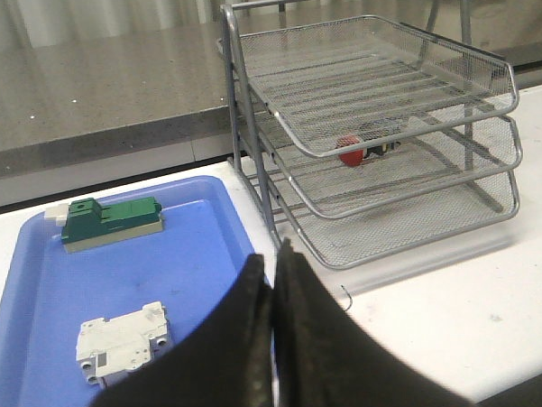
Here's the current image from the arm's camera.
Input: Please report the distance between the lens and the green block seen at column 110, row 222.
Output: 55.4 cm
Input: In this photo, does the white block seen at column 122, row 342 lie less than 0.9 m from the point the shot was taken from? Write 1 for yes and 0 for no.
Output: 1
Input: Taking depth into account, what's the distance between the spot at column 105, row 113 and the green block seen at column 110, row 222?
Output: 22.2 cm
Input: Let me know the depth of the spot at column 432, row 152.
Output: 64.9 cm
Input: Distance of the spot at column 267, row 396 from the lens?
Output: 6.6 cm
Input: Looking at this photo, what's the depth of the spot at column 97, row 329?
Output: 40.6 cm
